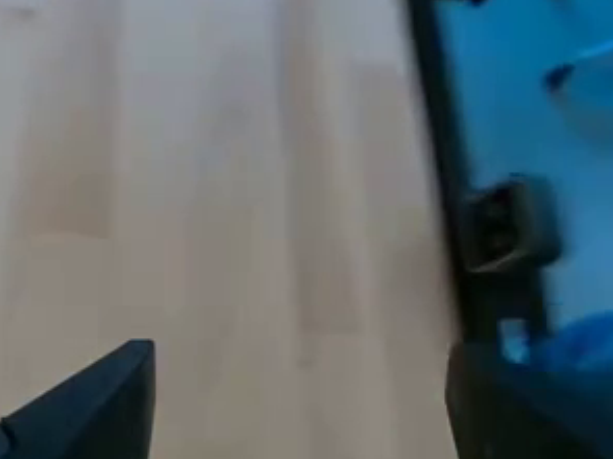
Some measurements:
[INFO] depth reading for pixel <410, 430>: 34 centimetres
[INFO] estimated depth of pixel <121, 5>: 38 centimetres
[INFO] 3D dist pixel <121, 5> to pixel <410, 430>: 28 centimetres
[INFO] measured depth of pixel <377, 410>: 33 centimetres
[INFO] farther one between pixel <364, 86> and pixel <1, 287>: Pixel <364, 86>
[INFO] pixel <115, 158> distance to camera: 34 centimetres
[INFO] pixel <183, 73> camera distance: 38 centimetres
